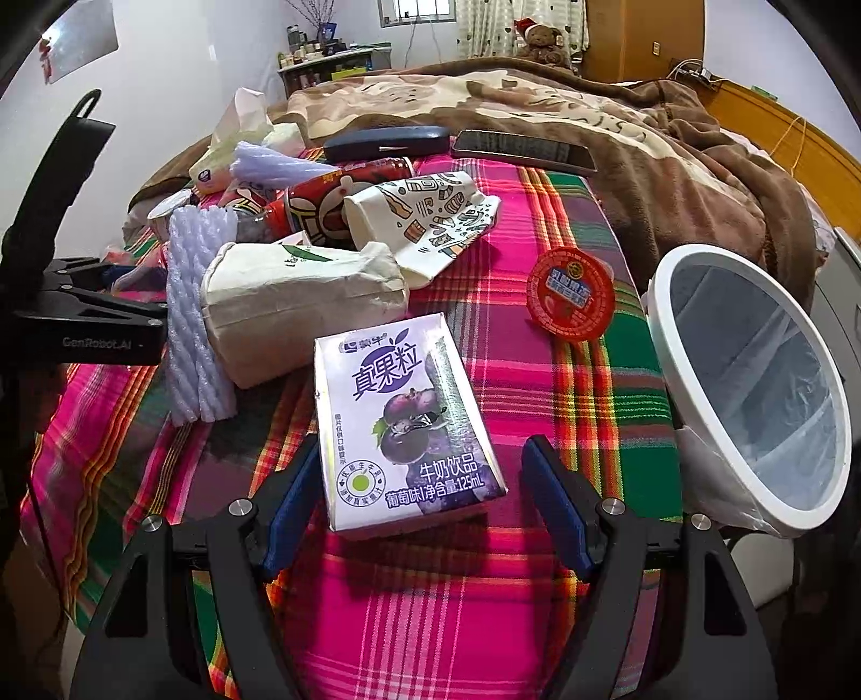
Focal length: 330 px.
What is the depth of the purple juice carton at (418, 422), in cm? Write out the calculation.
Physical span ≈ 4.9 cm
Edge pixels: (320, 443), (479, 410)
Span in pixels = √((479 - 320)² + (443 - 410)²) = 162 px
Depth = focal length · physical span / span in pixels = 330 · 4.9 / 162 = 10.0 cm
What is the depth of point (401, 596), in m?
0.095
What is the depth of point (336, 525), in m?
0.081
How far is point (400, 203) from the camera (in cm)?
17.8
